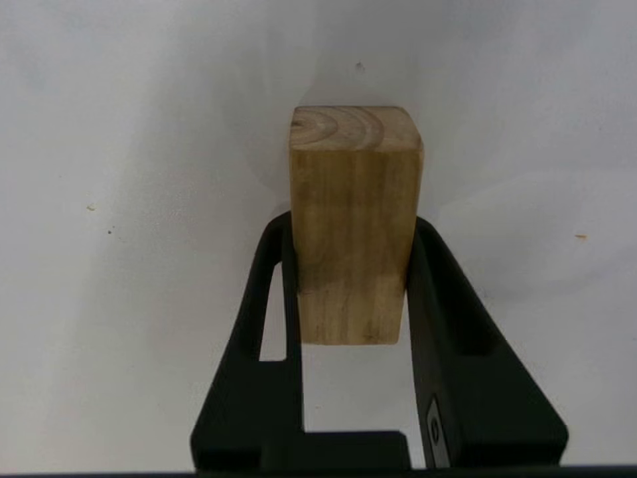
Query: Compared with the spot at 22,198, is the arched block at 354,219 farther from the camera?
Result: No.
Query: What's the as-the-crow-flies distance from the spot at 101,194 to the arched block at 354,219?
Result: 8.5 centimeters.
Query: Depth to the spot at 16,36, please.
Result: 11.0 centimeters.
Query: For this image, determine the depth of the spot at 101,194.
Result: 13.5 centimeters.
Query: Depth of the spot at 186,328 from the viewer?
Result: 16.7 centimeters.
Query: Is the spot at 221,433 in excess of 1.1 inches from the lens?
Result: Yes.
